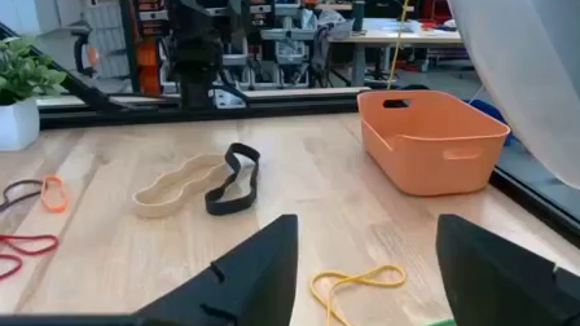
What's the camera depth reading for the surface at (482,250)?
The depth is 8.0 centimeters.
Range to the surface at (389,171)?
Roughly 51.0 centimeters from the viewpoint.
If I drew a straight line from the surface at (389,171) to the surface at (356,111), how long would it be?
I get 29.2 centimeters.
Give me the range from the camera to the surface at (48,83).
The camera is 59.6 centimeters from the surface at (48,83).
